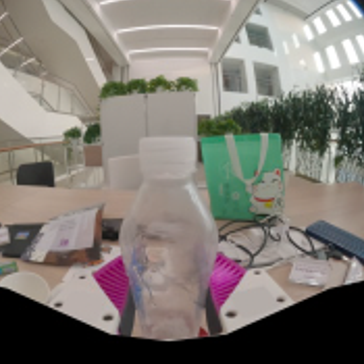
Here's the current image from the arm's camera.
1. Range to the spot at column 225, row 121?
It's roughly 2.87 m from the lens.
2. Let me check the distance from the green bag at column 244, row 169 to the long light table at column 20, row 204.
About 0.94 m.
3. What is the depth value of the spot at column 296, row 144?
2.68 m.
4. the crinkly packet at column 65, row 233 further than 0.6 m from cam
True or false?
false
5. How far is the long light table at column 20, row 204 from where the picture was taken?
0.57 m or so.
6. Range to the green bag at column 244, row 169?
0.51 m from the camera.
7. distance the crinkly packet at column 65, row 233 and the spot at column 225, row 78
approx 7.29 m
